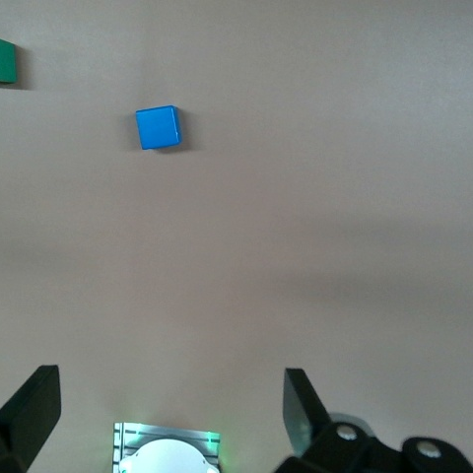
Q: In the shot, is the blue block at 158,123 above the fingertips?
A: yes
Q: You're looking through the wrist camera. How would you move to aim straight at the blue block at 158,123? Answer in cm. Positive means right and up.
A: (-4.1, 16.7)
